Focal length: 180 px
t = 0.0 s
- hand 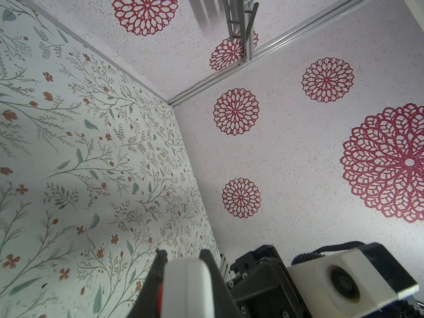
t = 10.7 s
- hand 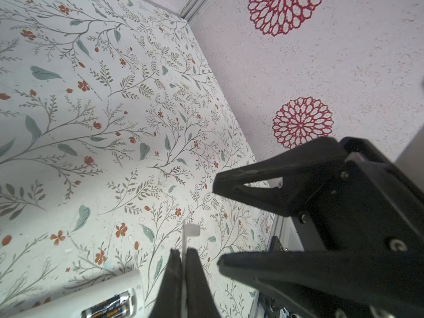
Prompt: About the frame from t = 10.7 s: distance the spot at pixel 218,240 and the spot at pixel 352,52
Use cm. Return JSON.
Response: {"estimate_cm": 58.5}

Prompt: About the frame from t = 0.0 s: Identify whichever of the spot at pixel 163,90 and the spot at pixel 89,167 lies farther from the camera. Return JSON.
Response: {"estimate": "spot at pixel 163,90"}

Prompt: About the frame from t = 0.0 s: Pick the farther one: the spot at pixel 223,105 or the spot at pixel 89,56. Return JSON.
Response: {"estimate": "spot at pixel 223,105"}

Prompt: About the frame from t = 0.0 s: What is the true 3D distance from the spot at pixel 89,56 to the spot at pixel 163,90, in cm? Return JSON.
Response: {"estimate_cm": 41.7}

